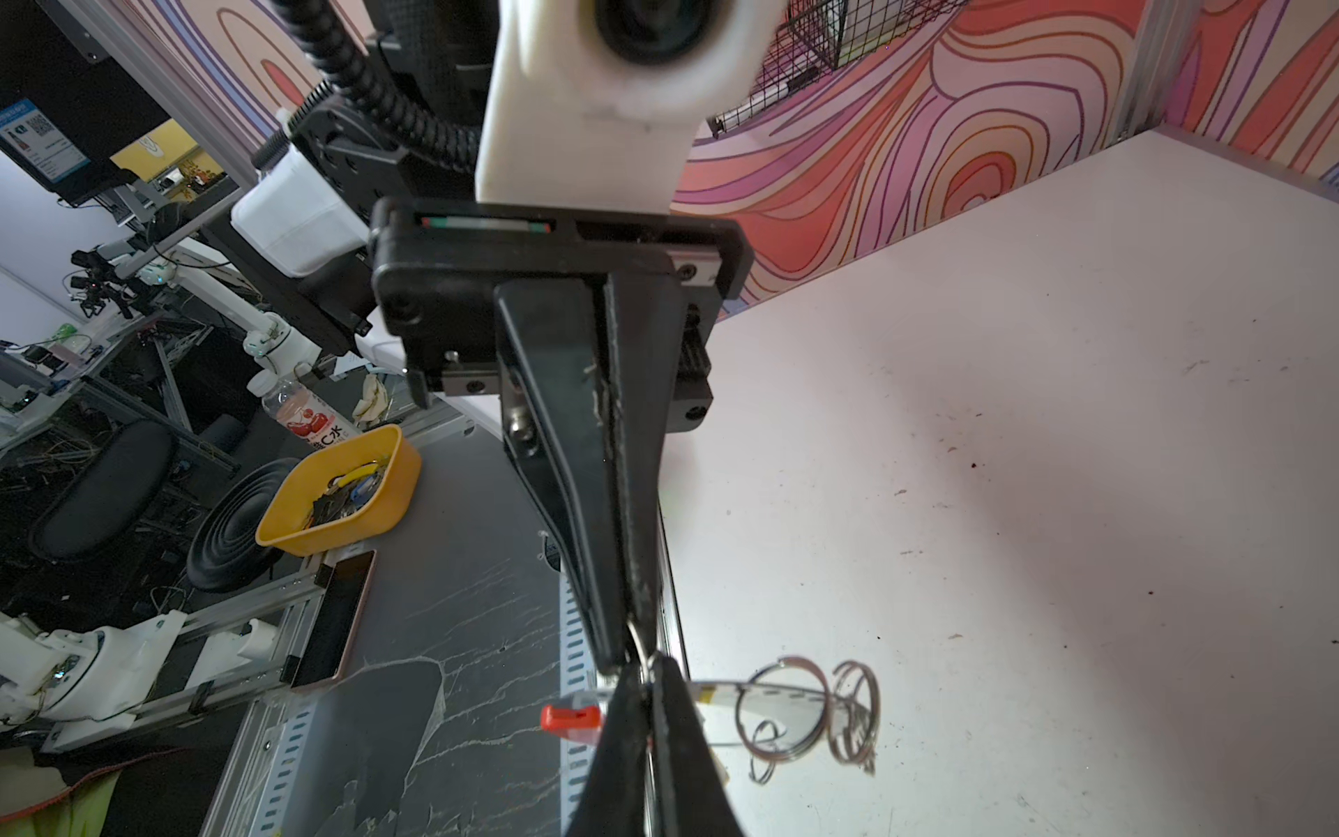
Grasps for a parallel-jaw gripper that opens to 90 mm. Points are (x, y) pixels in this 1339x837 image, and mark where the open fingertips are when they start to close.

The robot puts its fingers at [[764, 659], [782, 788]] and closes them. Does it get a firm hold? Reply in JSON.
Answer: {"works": true}

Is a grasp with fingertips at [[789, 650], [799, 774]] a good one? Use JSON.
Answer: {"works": true}

